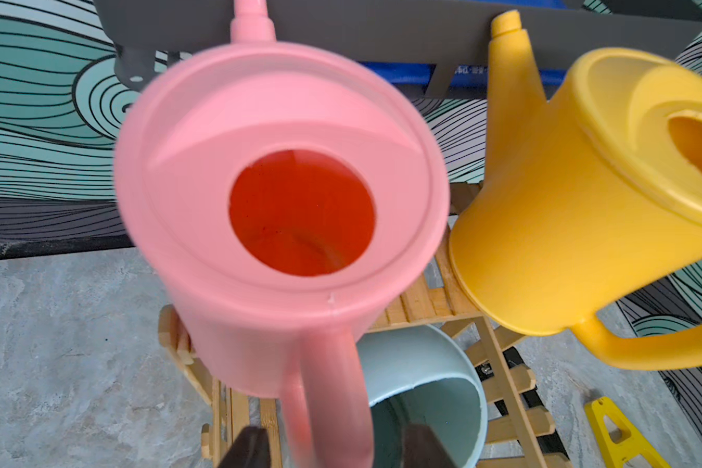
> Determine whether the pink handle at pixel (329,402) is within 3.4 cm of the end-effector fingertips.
yes
